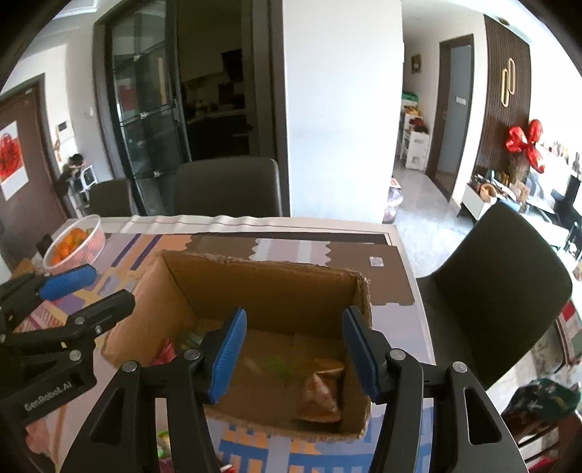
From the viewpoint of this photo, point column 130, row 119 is 1171 mm away.
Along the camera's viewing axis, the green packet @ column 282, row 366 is 271 mm out.
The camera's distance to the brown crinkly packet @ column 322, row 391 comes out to 202 mm.
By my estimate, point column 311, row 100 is 961 mm from the camera.
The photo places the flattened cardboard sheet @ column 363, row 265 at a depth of 426 mm.
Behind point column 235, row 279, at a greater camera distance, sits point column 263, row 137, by 1077 mm.
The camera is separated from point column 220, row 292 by 262 mm.
